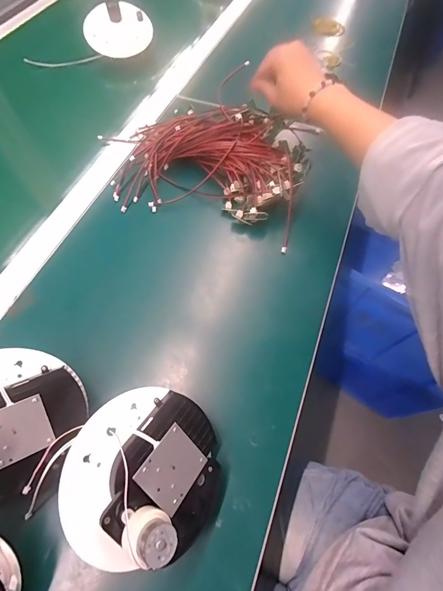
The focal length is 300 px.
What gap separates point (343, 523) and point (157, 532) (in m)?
0.284

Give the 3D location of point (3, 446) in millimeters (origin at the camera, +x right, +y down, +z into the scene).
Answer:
(-169, 117, 236)

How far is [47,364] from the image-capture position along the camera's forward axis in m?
0.276

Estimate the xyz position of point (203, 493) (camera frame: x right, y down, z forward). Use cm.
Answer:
(-1.6, 16.6, 25.6)

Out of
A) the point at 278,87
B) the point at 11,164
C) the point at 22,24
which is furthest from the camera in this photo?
the point at 11,164

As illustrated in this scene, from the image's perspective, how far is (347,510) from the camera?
1.243 ft

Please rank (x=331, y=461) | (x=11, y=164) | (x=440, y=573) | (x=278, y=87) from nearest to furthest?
(x=440, y=573)
(x=278, y=87)
(x=11, y=164)
(x=331, y=461)

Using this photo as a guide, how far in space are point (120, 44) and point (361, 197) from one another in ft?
1.874

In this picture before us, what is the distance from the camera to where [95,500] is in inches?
8.59

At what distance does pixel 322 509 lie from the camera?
1.284 feet

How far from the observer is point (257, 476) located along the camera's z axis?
0.939 ft

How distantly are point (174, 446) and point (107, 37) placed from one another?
2.355ft

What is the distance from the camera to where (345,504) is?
38.5 centimetres

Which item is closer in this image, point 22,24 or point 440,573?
point 440,573

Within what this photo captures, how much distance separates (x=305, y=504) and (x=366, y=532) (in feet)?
0.279

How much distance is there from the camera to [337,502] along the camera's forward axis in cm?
38.7

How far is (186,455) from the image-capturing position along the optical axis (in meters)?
0.240

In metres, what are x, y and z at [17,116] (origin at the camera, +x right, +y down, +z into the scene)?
(-0.505, -0.442, 0.753)

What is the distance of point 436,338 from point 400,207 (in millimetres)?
123

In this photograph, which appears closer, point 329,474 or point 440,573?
point 440,573

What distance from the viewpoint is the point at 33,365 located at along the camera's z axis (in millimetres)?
271

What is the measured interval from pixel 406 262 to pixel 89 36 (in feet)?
2.257

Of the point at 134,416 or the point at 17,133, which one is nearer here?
the point at 134,416
